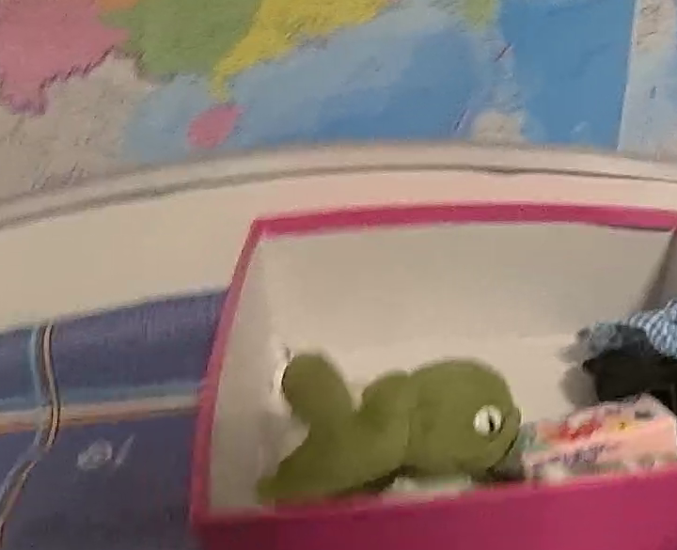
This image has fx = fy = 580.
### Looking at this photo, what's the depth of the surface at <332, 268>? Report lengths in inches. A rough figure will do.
~15 in.

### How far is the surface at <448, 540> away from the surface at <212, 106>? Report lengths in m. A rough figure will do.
~0.30 m.

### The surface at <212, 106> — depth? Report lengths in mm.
~362 mm.

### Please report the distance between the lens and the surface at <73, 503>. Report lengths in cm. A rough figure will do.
~30 cm.

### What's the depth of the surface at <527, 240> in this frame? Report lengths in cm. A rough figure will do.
~36 cm.

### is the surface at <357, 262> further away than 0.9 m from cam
No.

